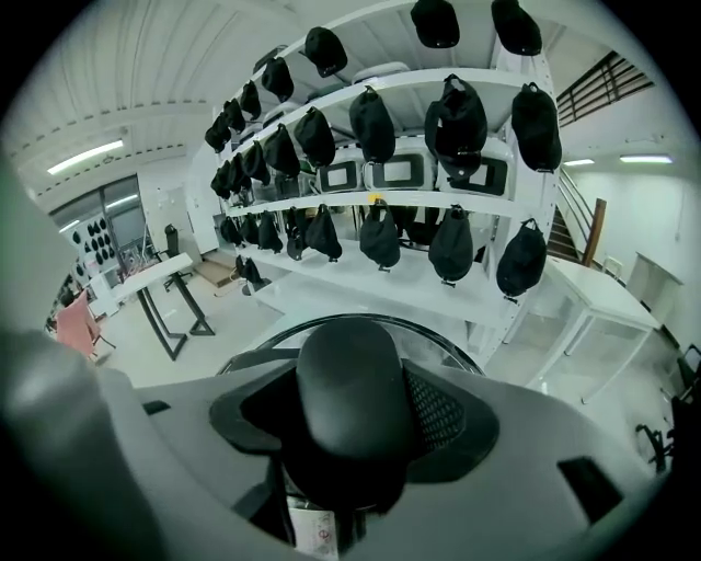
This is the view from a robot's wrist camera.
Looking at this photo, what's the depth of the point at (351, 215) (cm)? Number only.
324.0
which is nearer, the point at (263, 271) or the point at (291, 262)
point at (291, 262)
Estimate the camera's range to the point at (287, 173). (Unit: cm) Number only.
69.8
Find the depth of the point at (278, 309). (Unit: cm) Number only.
142.4
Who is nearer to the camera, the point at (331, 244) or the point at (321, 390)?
point at (321, 390)
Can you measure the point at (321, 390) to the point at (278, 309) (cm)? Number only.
150.1
